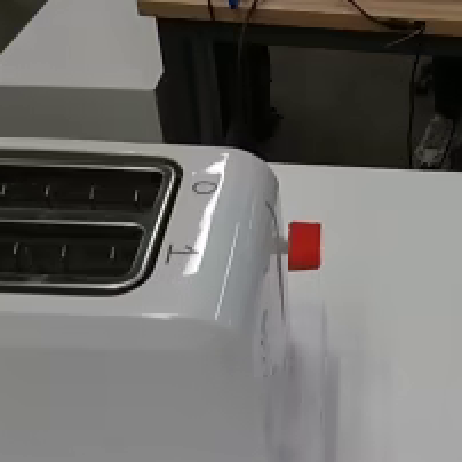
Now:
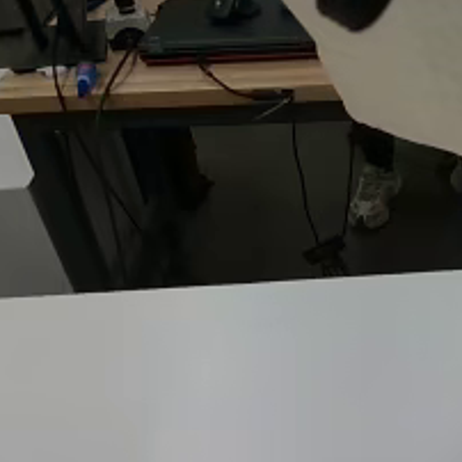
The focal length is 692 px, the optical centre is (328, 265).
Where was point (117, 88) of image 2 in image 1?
[264, 4]
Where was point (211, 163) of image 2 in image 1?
[280, 98]
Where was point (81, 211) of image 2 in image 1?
[197, 119]
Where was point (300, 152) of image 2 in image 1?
[366, 97]
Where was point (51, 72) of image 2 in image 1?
out of view
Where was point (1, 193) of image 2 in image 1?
[129, 92]
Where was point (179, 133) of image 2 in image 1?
[262, 64]
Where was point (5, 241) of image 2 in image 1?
[123, 139]
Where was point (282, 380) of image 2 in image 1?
out of view
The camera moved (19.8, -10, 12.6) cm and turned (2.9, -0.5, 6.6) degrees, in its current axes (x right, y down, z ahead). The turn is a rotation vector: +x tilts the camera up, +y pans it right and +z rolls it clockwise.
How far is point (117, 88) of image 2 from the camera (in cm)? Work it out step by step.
Match in image 1: (264, 4)
Lens distortion: small
With the camera's turn undone = (264, 4) rotated by (-2.9, 0.5, -6.6) degrees = (244, 52)
Shift in x = 244 - 117 = 127 px
Pixels from centre = 244 - 328 = -84 px
Depth = (focal length · move right - pixels from centre · move ahead) / shift = (692 · 19.8 - (-84) · 12.6) / 127 = (13701.6 - (-1058.4)) / 127 = 14760 / 127 = 116.2 cm
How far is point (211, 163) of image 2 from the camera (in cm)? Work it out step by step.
Match in image 1: (280, 98)
Lens distortion: small
With the camera's turn undone = (280, 98) rotated by (-2.9, 0.5, -6.6) degrees = (270, 141)
Shift in x = 270 - 211 = 59 px
Pixels from centre = 270 - 328 = -58 px
Depth = (focal length · move right - pixels from centre · move ahead) / shift = (692 · 19.8 - (-58) · 12.6) / 59 = (13701.6 - (-730.8)) / 59 = 14432.4 / 59 = 244.6 cm
